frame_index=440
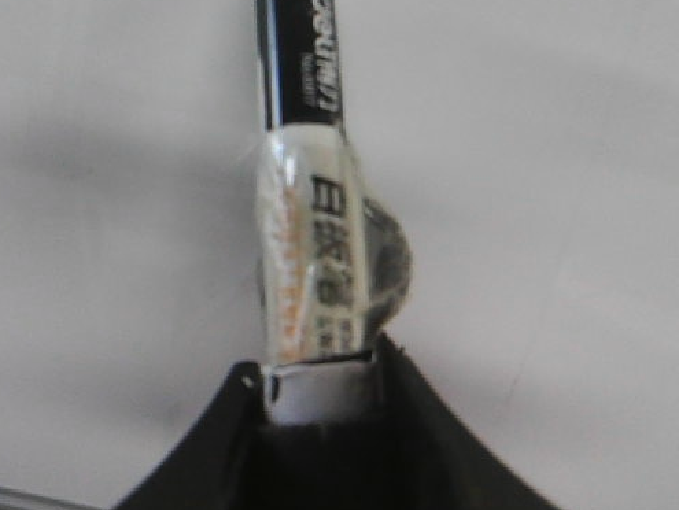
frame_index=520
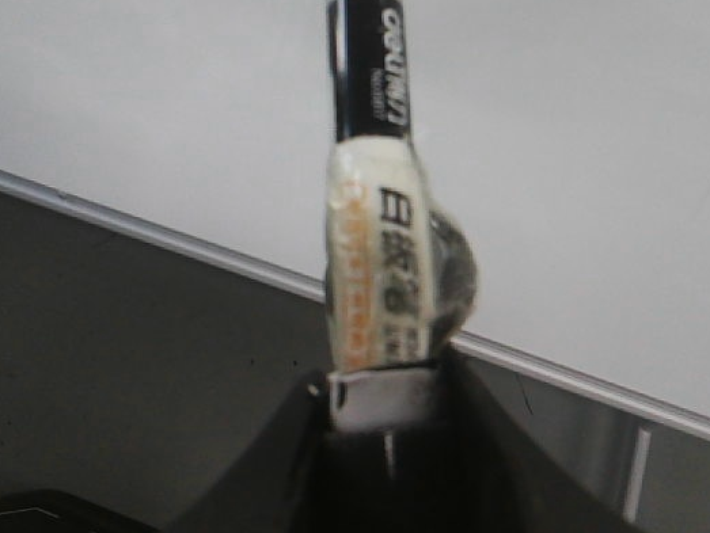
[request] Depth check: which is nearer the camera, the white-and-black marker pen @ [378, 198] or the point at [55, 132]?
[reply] the white-and-black marker pen @ [378, 198]
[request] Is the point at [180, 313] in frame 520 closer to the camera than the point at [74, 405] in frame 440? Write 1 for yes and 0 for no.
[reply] 0
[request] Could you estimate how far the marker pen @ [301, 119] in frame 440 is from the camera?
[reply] around 11.5cm
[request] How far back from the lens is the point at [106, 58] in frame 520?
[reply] around 37.2cm
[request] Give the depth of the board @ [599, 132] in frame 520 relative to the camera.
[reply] around 31.1cm
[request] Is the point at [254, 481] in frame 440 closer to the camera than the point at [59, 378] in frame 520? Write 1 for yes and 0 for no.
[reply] 1
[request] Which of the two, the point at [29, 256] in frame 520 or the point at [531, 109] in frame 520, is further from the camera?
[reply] the point at [29, 256] in frame 520
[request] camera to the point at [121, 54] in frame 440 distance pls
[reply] around 17.8cm
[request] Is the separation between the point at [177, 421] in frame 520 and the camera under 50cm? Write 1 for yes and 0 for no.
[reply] 0
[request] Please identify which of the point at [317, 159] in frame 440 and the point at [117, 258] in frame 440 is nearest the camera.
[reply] the point at [317, 159] in frame 440
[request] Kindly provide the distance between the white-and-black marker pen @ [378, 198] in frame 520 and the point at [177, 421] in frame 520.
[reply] around 93.6cm
